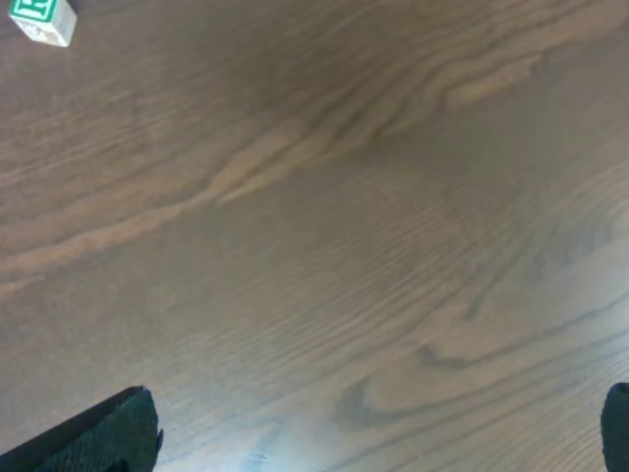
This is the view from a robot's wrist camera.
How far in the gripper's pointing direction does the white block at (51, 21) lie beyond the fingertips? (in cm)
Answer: 31.5 centimeters
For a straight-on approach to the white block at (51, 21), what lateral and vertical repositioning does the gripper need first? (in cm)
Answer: left: 24.7 centimeters, up: 8.7 centimeters
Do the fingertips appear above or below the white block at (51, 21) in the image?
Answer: below
